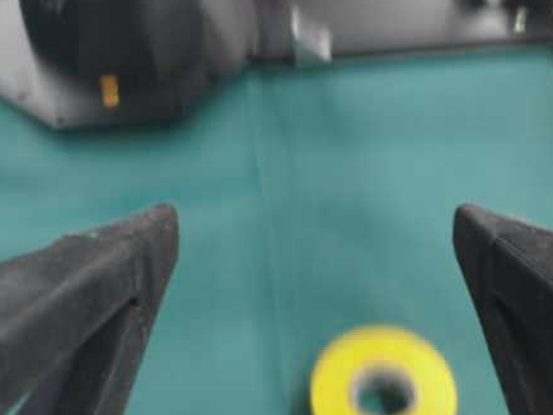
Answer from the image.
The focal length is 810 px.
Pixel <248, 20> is 1.8 cm above the table.
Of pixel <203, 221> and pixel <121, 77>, pixel <121, 77> is higher.
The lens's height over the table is 39.6 cm.
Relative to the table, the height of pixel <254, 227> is 0.0 cm.
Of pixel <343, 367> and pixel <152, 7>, pixel <152, 7> is higher.
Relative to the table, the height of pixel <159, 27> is 5.9 cm.
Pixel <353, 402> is 1.6 cm above the table.
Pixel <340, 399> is 1.6 cm above the table.
